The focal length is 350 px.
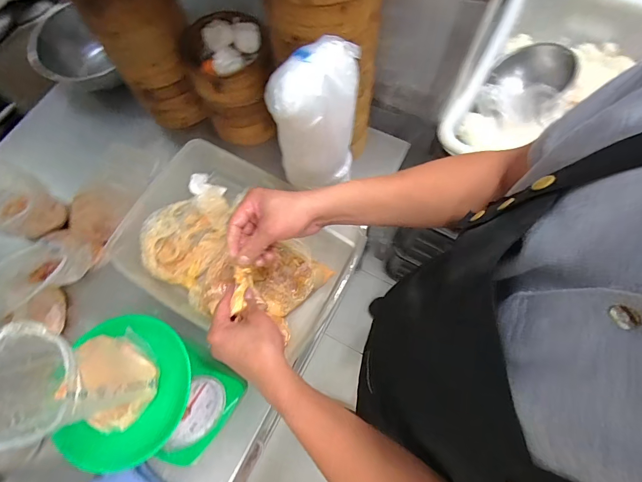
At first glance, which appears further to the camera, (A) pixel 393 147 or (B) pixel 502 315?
(A) pixel 393 147

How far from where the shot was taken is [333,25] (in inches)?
15.78

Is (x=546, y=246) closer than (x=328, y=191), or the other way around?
(x=546, y=246)

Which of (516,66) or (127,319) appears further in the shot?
(516,66)

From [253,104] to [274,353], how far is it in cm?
41.3

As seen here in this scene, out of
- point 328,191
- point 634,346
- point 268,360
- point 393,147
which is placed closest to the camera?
point 634,346

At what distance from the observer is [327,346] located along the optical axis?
1498 mm

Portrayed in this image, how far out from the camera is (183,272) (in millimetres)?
589

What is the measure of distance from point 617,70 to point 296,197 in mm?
805

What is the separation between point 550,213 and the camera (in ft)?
0.783

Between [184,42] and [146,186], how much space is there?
0.803 ft

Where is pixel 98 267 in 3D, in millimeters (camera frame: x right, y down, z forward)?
(-402, 47, 637)

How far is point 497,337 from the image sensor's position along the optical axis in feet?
0.797

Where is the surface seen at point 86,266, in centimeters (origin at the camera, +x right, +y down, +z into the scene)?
(-38.7, 4.1, 58.2)

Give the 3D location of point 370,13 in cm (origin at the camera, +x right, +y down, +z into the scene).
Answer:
(5.9, -26.6, 41.4)

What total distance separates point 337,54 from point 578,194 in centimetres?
25.8

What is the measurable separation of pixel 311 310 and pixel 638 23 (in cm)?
94.1

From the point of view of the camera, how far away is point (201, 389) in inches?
19.50

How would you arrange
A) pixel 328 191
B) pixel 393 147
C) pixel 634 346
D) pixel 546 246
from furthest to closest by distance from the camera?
pixel 393 147 → pixel 328 191 → pixel 546 246 → pixel 634 346

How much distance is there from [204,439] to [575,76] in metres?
0.955

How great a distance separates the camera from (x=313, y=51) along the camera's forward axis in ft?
1.151

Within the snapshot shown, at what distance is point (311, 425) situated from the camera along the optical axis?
13.39 inches

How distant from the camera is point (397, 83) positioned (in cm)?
59.6
